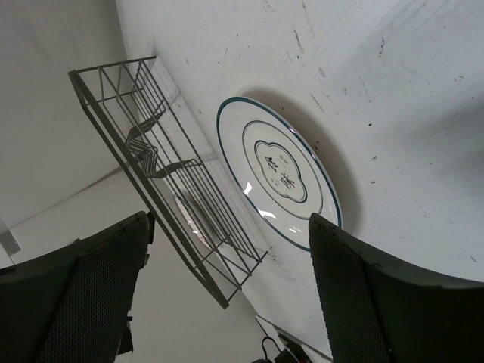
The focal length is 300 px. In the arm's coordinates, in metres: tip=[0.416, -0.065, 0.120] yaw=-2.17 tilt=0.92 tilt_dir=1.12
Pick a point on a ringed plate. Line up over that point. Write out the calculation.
Ringed plate: pixel (280, 178)
Spot straight below the gripper: (368, 124)
Error right in the image ≈ -0.056 m
Error up in the image ≈ -0.120 m
Image right, in the arm's axes = (cos(yaw), sin(yaw)) = (cos(-2.17), sin(-2.17)) = (-0.564, -0.826)
Image up, in the arm's axes = (-sin(yaw), cos(yaw)) = (0.826, -0.564)
Move = error right × image right + error up × image up = -0.056 × (-0.564, -0.826) + (-0.120) × (0.826, -0.564) = (-0.068, 0.114) m
Target = tip + move = (0.416, -0.065) + (-0.068, 0.114) = (0.348, 0.049) m
Distance to move = √((-0.068)² + 0.114²) = 0.133 m
Already lined up (within 0.02 m)? 0.133 ≥ 0.02, so no
